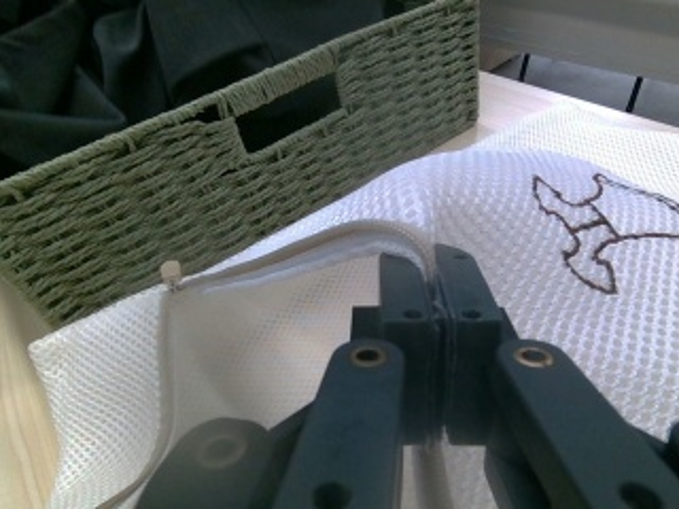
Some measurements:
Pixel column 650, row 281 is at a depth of 15.6 cm.
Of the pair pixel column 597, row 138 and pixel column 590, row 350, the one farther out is pixel column 597, row 138.
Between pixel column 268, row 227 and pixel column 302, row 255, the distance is 18.2 cm.
